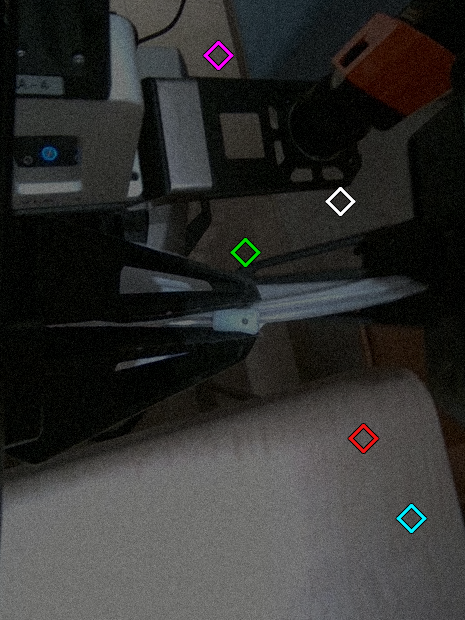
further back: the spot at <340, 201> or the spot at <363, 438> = The spot at <340, 201>
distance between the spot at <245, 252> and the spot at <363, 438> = 884 mm
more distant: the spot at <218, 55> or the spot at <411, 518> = The spot at <218, 55>
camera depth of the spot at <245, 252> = 1174 mm
